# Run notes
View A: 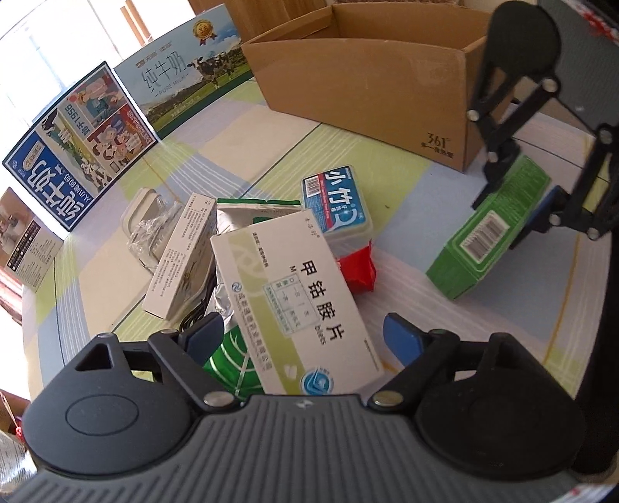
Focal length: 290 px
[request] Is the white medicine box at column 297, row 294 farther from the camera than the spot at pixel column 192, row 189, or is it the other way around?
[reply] The spot at pixel column 192, row 189.
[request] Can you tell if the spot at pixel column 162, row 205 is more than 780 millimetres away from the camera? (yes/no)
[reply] No.
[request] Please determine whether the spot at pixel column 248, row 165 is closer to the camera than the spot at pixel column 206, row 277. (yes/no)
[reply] No.
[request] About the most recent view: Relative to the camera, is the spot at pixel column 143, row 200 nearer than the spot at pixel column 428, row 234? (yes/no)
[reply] No.
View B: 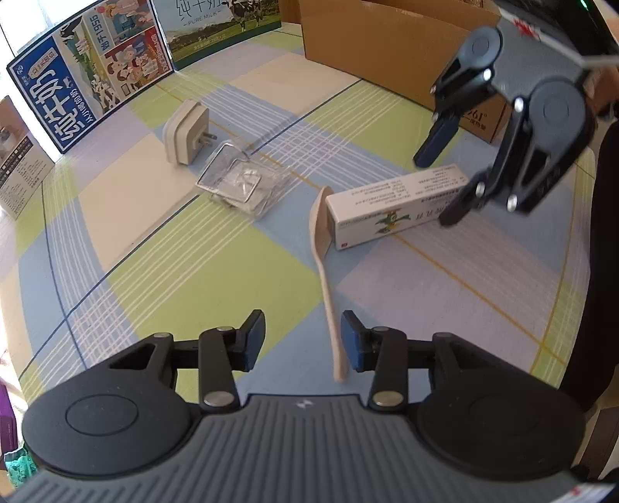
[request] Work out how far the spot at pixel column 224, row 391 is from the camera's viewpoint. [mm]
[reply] 62 millimetres.
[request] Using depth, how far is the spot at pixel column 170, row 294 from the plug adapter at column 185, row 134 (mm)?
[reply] 163 millimetres.
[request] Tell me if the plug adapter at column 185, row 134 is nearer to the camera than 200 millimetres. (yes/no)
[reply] No.
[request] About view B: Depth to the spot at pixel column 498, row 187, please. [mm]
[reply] 138 millimetres.
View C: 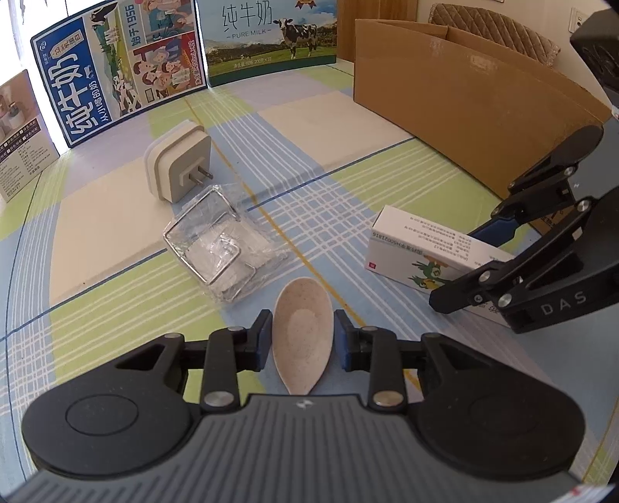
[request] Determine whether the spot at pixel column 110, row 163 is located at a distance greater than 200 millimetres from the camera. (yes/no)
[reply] Yes.
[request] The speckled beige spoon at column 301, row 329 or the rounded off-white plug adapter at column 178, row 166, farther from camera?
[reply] The rounded off-white plug adapter.
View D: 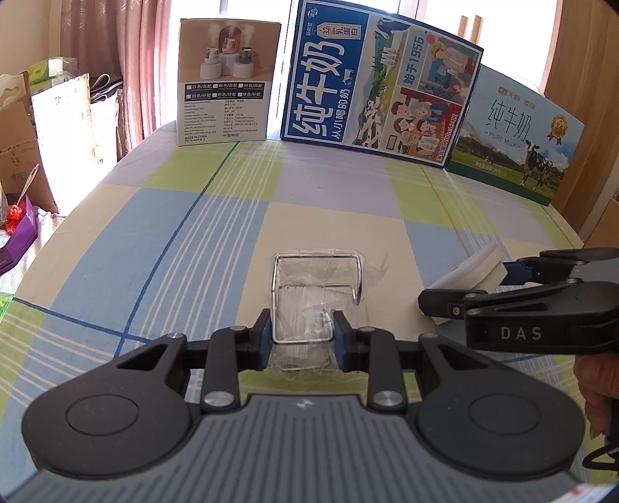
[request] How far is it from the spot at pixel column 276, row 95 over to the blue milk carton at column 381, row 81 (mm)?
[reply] 152 millimetres.
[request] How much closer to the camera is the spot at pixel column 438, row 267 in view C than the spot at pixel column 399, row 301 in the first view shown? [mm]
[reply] 52 millimetres.
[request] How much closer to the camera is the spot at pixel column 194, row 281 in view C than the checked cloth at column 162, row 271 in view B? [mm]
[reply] 49 millimetres.
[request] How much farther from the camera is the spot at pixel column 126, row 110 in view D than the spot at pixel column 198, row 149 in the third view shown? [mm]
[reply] 843 millimetres.
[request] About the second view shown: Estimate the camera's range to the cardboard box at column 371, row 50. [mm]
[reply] 320 millimetres.
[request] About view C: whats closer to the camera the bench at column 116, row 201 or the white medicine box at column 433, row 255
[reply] The white medicine box.
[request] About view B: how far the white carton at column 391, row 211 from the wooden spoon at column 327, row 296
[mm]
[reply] 80 millimetres.
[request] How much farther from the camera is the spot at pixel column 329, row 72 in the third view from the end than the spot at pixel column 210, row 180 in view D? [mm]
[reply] 86 millimetres.
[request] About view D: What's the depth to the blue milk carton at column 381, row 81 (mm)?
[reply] 352 millimetres.
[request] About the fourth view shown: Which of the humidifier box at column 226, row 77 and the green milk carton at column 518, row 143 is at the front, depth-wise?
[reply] The humidifier box.
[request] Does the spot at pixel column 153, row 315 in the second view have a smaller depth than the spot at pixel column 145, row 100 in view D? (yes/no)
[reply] Yes.
